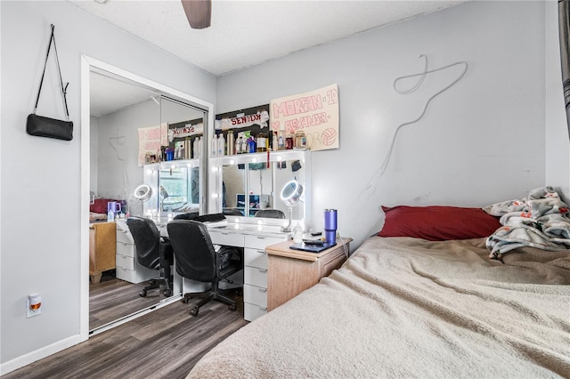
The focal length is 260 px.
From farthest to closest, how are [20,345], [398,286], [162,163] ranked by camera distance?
[162,163] → [20,345] → [398,286]

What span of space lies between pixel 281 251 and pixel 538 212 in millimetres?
1514

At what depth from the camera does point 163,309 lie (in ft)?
8.36

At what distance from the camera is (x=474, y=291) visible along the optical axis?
1020 millimetres

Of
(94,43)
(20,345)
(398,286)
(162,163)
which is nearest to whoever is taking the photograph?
(398,286)

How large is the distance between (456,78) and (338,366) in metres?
2.24

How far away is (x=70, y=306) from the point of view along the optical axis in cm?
195

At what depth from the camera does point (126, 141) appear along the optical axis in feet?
8.03

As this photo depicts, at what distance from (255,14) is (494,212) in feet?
7.66

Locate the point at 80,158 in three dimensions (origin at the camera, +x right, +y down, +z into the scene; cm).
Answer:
(-159, -24, 203)

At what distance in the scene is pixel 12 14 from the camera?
1698 mm

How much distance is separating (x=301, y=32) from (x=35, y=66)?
2.07 meters

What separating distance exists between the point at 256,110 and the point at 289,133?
0.55 metres

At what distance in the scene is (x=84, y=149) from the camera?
204 centimetres

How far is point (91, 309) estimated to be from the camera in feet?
7.14

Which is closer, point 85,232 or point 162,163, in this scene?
point 85,232

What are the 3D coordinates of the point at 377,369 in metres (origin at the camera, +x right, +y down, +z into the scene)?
(0.22, 0.44, 0.63)

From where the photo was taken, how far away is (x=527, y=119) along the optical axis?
1813mm

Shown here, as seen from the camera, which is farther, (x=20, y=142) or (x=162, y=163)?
(x=162, y=163)

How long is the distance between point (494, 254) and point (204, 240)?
6.51 ft

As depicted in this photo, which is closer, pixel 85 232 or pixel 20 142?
pixel 20 142

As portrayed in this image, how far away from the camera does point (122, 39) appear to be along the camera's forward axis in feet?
7.70

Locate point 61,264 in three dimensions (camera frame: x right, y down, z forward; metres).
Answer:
(-1.64, 0.55, 1.92)
